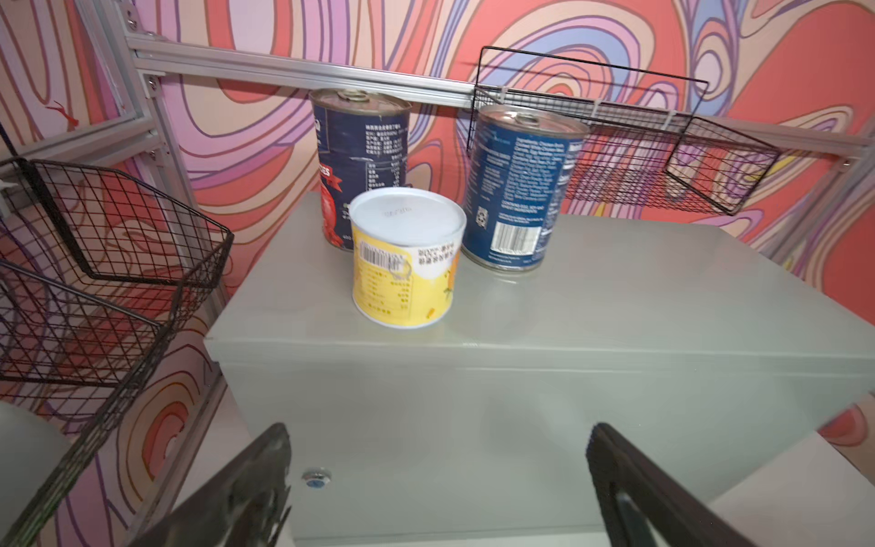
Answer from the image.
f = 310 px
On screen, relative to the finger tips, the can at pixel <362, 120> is higher.
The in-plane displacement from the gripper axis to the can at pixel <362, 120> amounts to 50 mm left and 78 mm up.
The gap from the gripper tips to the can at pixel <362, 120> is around 192 mm.
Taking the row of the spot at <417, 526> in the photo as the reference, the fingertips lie above it.
